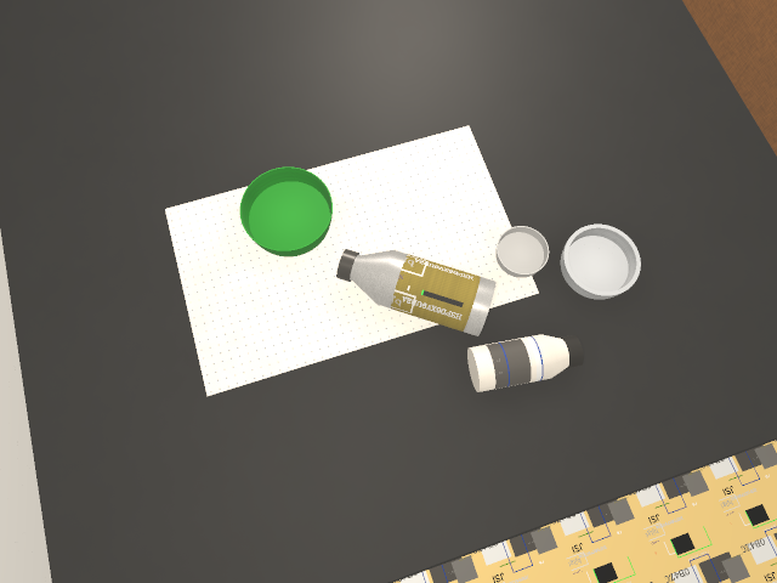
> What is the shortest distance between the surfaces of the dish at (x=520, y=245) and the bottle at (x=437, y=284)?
3 cm
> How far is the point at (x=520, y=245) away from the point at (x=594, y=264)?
8 cm
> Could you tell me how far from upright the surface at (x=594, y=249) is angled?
90°
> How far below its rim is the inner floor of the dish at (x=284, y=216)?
2 cm
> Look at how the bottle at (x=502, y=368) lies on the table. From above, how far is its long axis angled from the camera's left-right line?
11°
